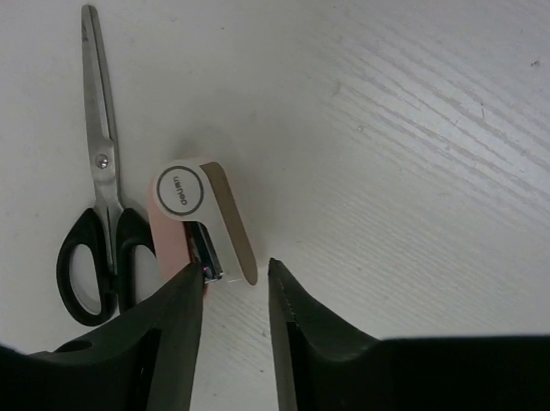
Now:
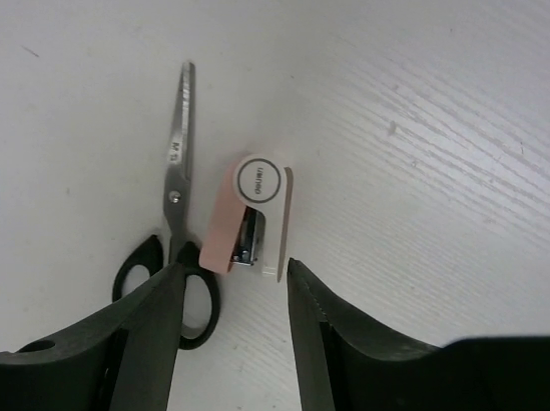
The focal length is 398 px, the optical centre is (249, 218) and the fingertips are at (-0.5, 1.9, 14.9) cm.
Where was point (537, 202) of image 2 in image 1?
[498, 172]
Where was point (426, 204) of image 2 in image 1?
[374, 175]
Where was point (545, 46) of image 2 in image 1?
out of view
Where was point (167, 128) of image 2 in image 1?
[81, 86]
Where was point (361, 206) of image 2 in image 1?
[302, 177]
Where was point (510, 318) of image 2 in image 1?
[465, 302]
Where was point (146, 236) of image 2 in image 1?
[81, 211]
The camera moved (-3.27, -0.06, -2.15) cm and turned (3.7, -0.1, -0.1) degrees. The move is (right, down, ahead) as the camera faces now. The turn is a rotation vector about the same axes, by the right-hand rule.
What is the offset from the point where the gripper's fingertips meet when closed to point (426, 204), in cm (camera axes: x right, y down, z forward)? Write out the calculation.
Match in image 1: (374, 175)
Lens distortion: small
With the camera's turn undone = (374, 175) rotated by (-3.7, 0.1, 0.1) degrees = (374, 201)
Parallax in x = 374 - 426 = -52 px
Pixels from centre = 374 - 249 = 125 px
Depth = (focal length × move right - pixels from centre × move ahead) / parallax = (398 × (-3.27) - 125 × (-2.15)) / (-52) = (-1301.46 - (-268.75)) / (-52) = -1032.71 / (-52) = 19.9 cm
Right of the camera = (x - centre x) × depth / focal length = (426 - 249) × 19.9 / 398 = 8.8 cm
Down from the camera = (y - centre y) × depth / focal length = (204 - 218) × 19.9 / 398 = -0.7 cm
Offset = (right, down, depth) - fingertips = (8.8, -0.7, 19.9) - (-0.5, 1.9, 14.9) = (9.3, -2.6, 5.0) cm
If I closed now, would that point be between the fingertips? no
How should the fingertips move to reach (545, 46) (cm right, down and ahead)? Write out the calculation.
Match in image 1: out of view, so can't triangulate
Depth ≈ 17.6 cm
Right of the camera ≈ 13.3 cm
Down from the camera ≈ -7.8 cm
Offset = (right, down, depth) - fingertips = (13.3, -7.8, 17.6) - (-0.5, 1.9, 14.9) = (13.8, -9.7, 2.7) cm
If I closed now, would that point be between the fingertips? no
